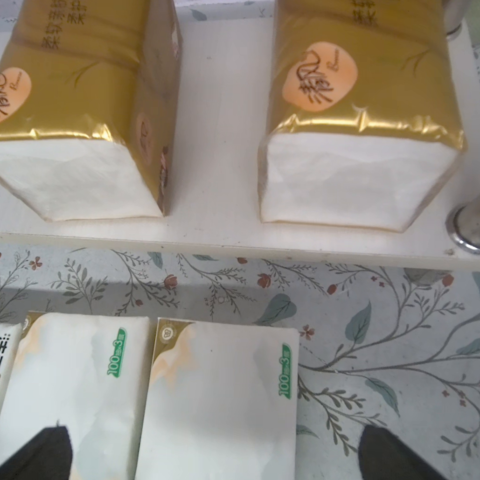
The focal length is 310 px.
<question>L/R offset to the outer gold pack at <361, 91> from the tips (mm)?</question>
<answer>right 57</answer>
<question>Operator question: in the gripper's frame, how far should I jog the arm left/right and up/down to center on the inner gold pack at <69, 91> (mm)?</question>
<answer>left 70, up 92</answer>
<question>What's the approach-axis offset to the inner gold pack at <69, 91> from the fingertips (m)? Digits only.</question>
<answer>0.106</answer>
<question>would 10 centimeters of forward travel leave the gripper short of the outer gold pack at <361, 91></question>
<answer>no</answer>
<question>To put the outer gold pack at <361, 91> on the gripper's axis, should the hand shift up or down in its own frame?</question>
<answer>up</answer>
